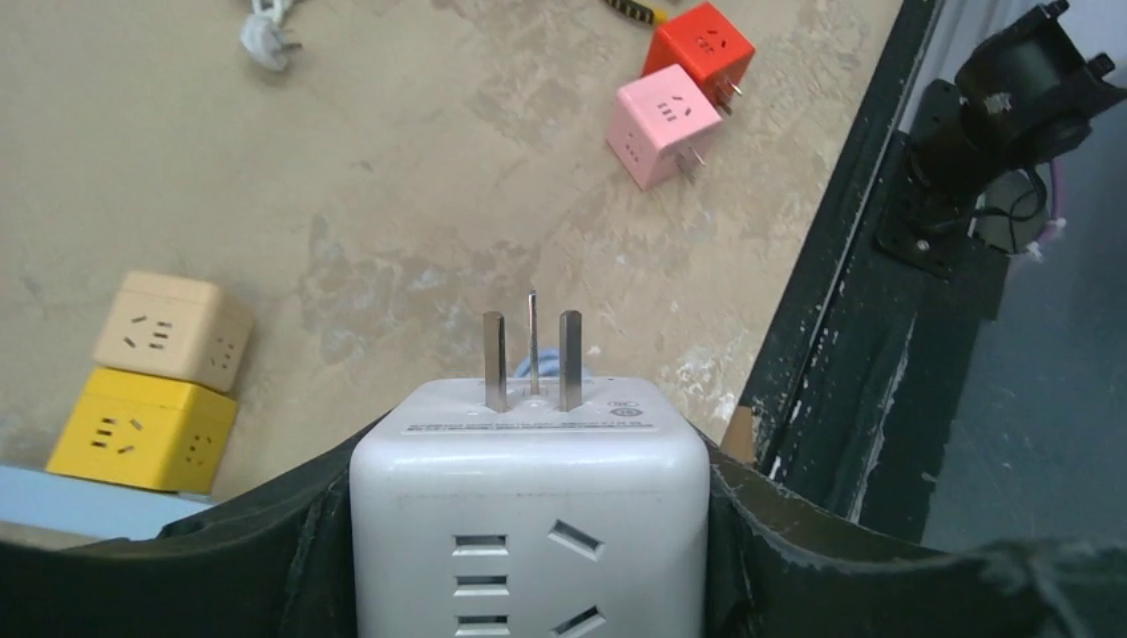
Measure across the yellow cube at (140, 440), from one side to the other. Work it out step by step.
True size ≈ 5.8 cm
Edges: (133, 485), (152, 376)
Apparent size = sqrt((152 - 133)^2 + (485 - 376)^2) = 111 px
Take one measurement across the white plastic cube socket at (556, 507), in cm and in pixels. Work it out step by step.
True size ≈ 5.7 cm
Edges: (352, 507), (707, 507)
Apparent size = 707 - 352 = 355 px
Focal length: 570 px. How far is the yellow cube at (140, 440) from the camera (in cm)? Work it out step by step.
Depth = focal length * true size / apparent size = 570 * 5.8 / 111 = 29.8 cm
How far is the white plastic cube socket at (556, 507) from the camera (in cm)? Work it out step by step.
Depth = focal length * true size / apparent size = 570 * 5.7 / 355 = 9.2 cm
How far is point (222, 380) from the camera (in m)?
0.348
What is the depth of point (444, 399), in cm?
11.9
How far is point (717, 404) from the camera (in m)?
0.406
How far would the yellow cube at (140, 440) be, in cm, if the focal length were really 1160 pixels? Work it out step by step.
Depth = focal length * true size / apparent size = 1160 * 5.8 / 111 = 60.6 cm
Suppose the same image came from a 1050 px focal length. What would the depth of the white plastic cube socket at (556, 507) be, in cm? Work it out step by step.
Depth = focal length * true size / apparent size = 1050 * 5.7 / 355 = 16.9 cm
